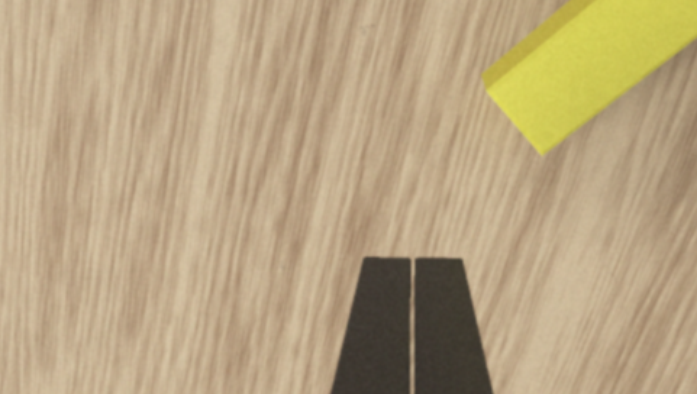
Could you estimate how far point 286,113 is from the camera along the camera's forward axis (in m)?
0.19

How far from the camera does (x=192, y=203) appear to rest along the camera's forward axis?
0.20 meters

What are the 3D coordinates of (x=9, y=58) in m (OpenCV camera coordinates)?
(-0.098, -0.041, 0.191)

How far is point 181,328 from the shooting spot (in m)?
0.22

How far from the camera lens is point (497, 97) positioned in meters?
0.15

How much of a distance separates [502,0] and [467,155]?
4.5cm

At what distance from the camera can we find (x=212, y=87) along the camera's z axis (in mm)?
186

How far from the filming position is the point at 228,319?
21.6cm

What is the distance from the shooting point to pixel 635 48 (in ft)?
0.48

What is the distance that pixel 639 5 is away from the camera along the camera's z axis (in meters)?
0.14

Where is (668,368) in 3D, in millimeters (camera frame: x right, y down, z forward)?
(103, 55, 202)
